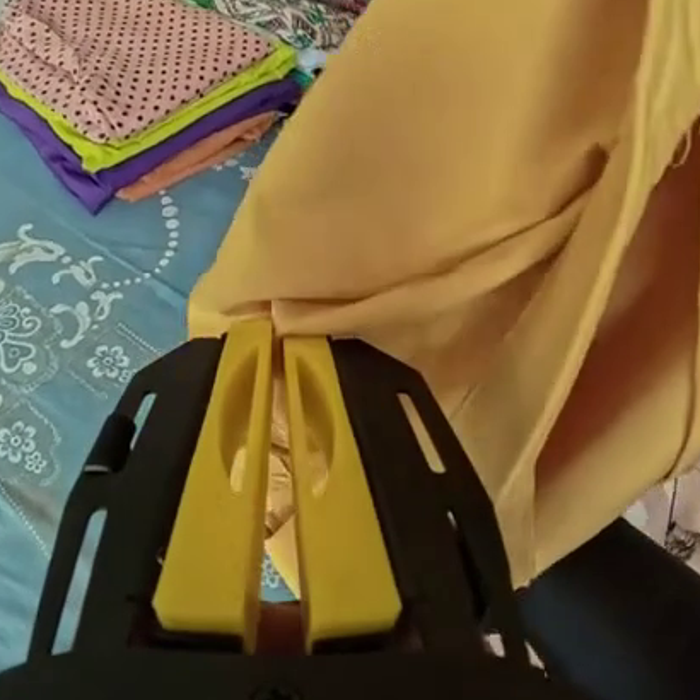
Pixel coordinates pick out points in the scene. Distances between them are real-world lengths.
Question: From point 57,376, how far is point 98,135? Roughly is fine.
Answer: roughly 23 cm

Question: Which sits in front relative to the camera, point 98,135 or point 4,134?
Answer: point 98,135

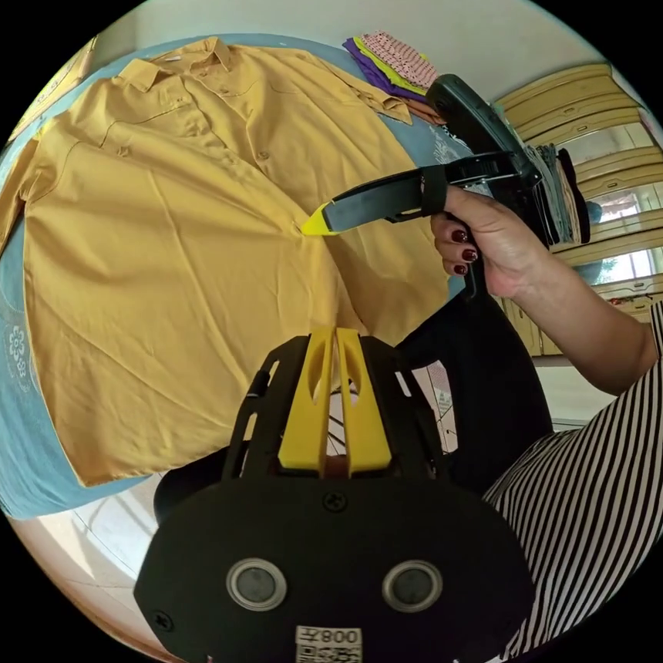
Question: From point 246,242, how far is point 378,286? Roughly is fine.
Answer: roughly 16 cm

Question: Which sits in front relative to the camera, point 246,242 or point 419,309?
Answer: point 246,242

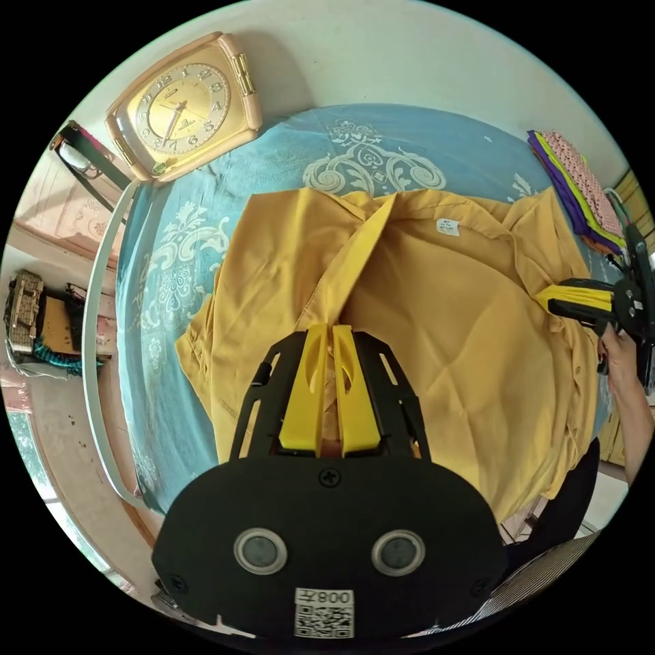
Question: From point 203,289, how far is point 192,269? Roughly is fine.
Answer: roughly 5 cm

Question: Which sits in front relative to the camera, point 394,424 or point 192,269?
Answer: point 394,424

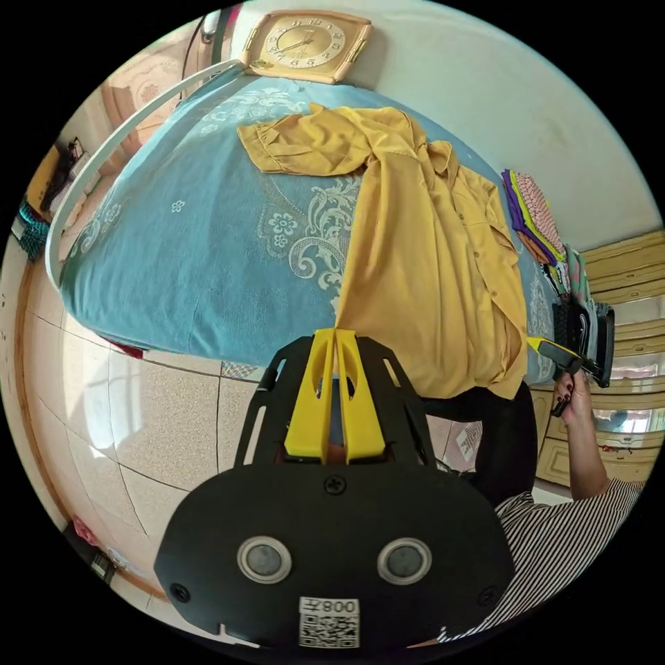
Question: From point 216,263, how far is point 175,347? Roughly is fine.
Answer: roughly 12 cm

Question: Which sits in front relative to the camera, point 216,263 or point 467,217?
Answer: point 216,263

